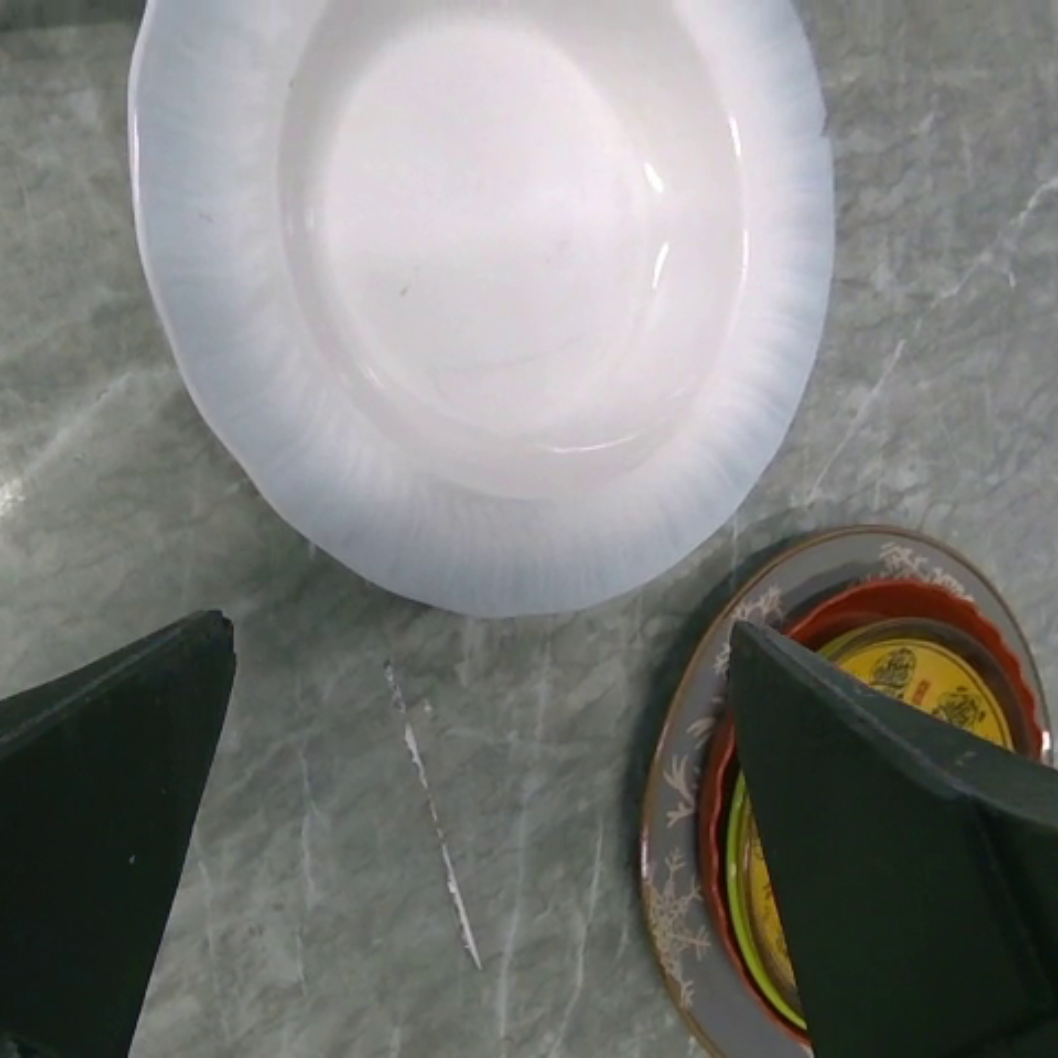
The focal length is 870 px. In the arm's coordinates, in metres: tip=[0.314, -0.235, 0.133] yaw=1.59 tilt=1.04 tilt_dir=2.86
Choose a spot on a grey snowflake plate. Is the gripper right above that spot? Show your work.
Grey snowflake plate: pixel (724, 1015)
Where the gripper would land: (311, 623)
Offset right in the image ≈ 0.140 m
Offset up in the image ≈ -0.132 m
Image right, in the arm's axes = (cos(yaw), sin(yaw)) = (cos(1.59), sin(1.59)) = (-0.019, 1.000)
Image up, in the arm's axes = (-sin(yaw), cos(yaw)) = (-1.000, -0.019)
Move = offset right × image right + offset up × image up = 0.140 × (-0.019, 1.000) + (-0.132) × (-1.000, -0.019) = (0.129, 0.143) m
New position = tip + move = (0.314, -0.235) + (0.129, 0.143) = (0.443, -0.092) m
Length of the move = √(0.129² + 0.143²) = 0.193 m
Lined up (within 0.02 m)? 0.193 ≥ 0.02, so no
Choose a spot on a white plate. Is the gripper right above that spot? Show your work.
White plate: pixel (488, 263)
Where the gripper would land: (311, 623)
Offset right in the image ≈ 0.039 m
Offset up in the image ≈ 0.103 m
Image right, in the arm's axes = (cos(yaw), sin(yaw)) = (cos(1.59), sin(1.59)) = (-0.019, 1.000)
Image up, in the arm's axes = (-sin(yaw), cos(yaw)) = (-1.000, -0.019)
Move = offset right × image right + offset up × image up = 0.039 × (-0.019, 1.000) + 0.103 × (-1.000, -0.019) = (-0.104, 0.037) m
New position = tip + move = (0.314, -0.235) + (-0.104, 0.037) = (0.210, -0.198) m
Length of the move = √((-0.104)² + 0.037²) = 0.110 m
Lined up (within 0.02 m)? 0.110 ≥ 0.02, so no
